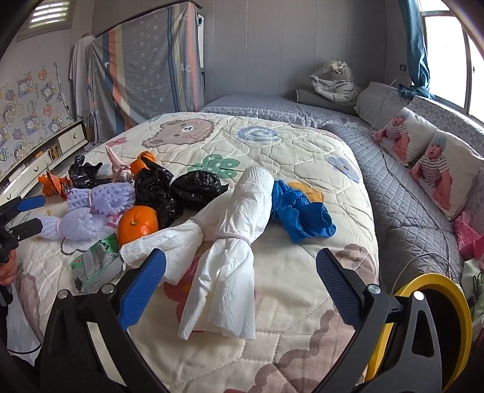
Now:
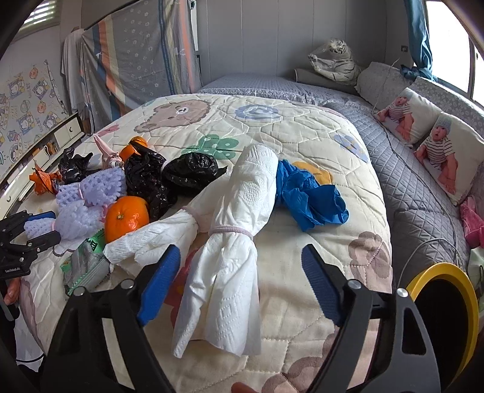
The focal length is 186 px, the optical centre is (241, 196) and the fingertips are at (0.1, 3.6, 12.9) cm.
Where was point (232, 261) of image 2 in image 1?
[233, 259]
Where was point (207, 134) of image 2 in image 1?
[211, 153]
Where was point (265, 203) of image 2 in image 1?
[262, 217]
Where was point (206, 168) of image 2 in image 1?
[210, 185]
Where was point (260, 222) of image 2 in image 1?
[257, 232]
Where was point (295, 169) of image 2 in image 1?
[289, 188]
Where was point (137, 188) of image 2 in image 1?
[147, 199]
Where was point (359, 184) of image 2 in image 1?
[348, 202]
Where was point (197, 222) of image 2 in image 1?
[203, 231]
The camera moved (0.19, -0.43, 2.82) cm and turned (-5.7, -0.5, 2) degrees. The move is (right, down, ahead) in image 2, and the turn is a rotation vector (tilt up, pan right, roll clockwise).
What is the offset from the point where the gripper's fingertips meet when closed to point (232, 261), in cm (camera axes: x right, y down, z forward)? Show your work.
Same point in image 1: (233, 259)
Lens distortion: small
Corrected for the turn = (233, 259) rotated by (5.7, 0.5, -2) degrees = (237, 239)
Shift in y = 239 − 261 = -22 px
Pixels from centre = 239 − 196 = 43 px
Depth = (focal length × move down − pixels from centre × move ahead) ÷ shift = (186 × (-0.43) − 43 × 2.82) ÷ (-22) = (-79.98 − 121.26) ÷ (-22) = -201.24 ÷ (-22) = 9.1 cm
Right of the camera = (x − centre x) × depth ÷ focal length = (232 − 241) × 9.1 ÷ 186 = -0.4 cm
Down from the camera = (y − centre y) × depth ÷ focal length = (261 − 196) × 9.1 ÷ 186 = 3.2 cm
From the fingertips = (right, down, depth) − fingertips = (-0.4, 3.2, 9.1) − (0.1, 3.6, 12.9) = (-0.5, -0.4, -3.8) cm
Between the fingers? maybe
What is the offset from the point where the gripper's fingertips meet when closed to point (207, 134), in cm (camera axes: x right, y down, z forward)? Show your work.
Same point in image 1: (211, 153)
Lens distortion: small
Corrected for the turn = (211, 153) rotated by (5.7, 0.5, -2) degrees = (210, 134)
Shift in x = 210 − 207 = 3 px, too small to triangulate
Depth by eye ≈ 33.3 cm
Right of the camera ≈ -6.4 cm
Down from the camera ≈ -11.7 cm
From the fingertips = (right, down, depth) − fingertips = (-6.4, -11.7, 33.3) − (0.1, 3.6, 12.9) = (-6.5, -15.3, 20.4) cm
Between the fingers? no
